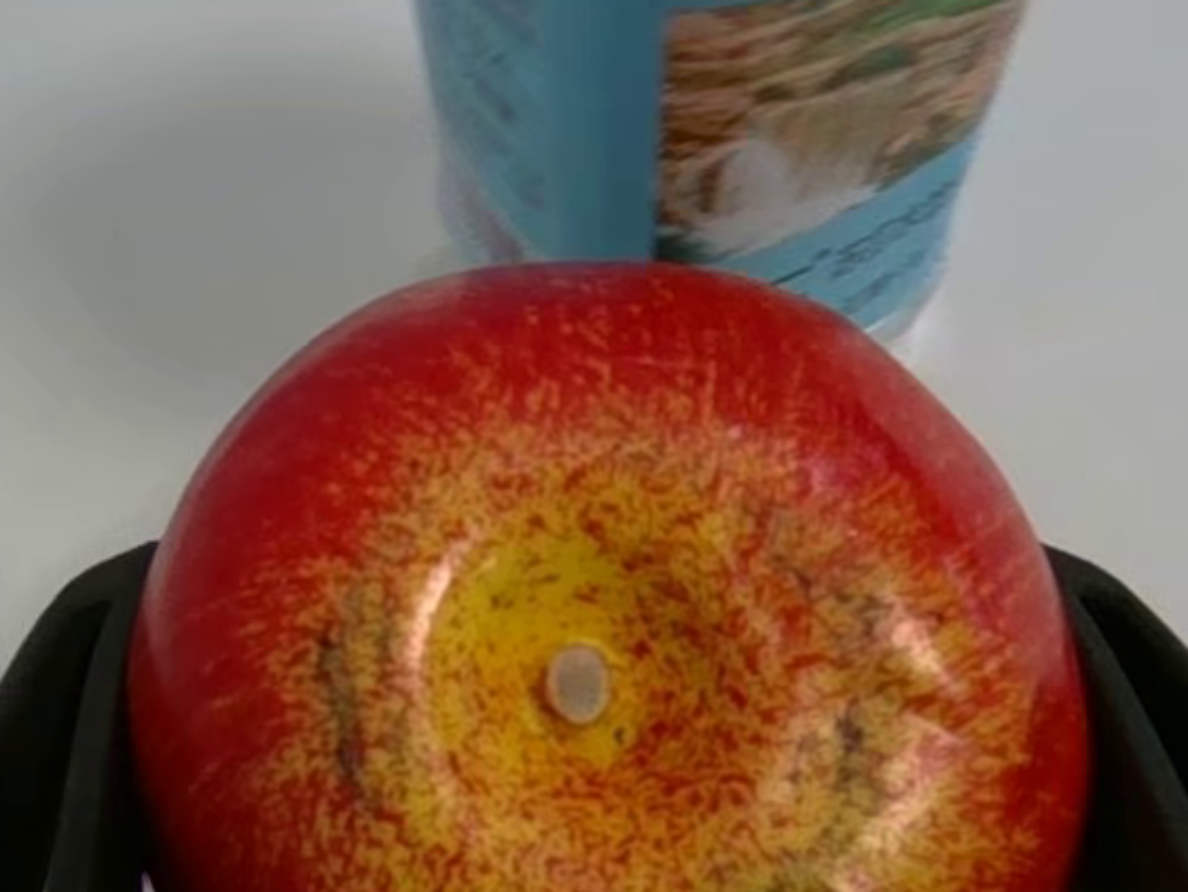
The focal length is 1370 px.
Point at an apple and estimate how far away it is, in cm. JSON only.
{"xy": [613, 710], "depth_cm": 8.7}
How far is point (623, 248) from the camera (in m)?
0.141
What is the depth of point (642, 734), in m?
0.086
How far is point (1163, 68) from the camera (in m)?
0.209
